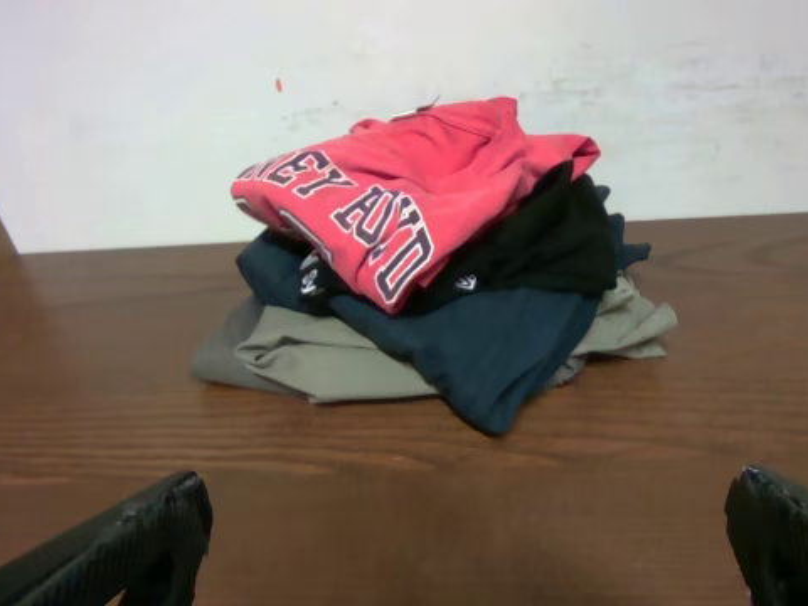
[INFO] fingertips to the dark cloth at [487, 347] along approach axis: 8.4 inches
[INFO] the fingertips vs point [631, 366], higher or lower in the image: lower
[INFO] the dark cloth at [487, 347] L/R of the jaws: right
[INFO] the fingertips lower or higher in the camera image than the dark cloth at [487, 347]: lower
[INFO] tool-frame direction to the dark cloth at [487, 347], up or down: down
